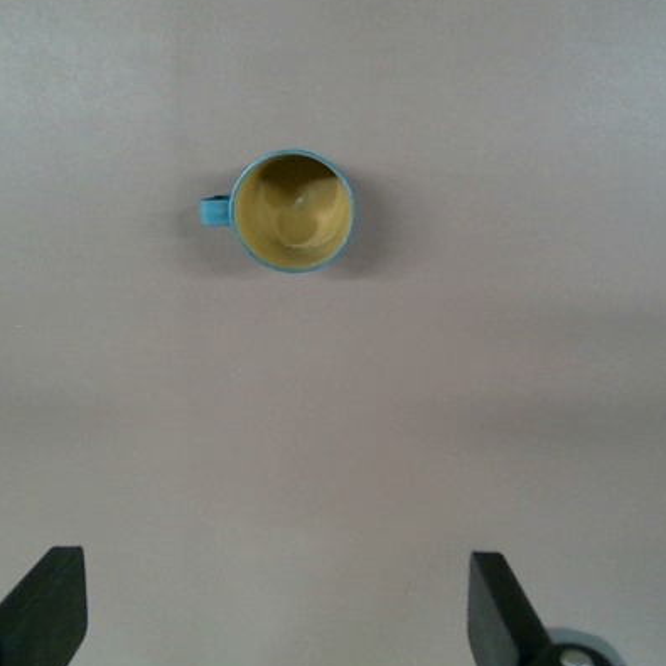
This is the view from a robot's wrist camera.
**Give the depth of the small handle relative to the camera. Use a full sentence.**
From the viewpoint of this photo, the small handle is 488 millimetres away.

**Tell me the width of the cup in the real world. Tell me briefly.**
The cup has a width of 92 millimetres.

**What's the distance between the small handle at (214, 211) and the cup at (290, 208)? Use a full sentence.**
Taking depth into account, the small handle at (214, 211) and the cup at (290, 208) are 66 millimetres apart.

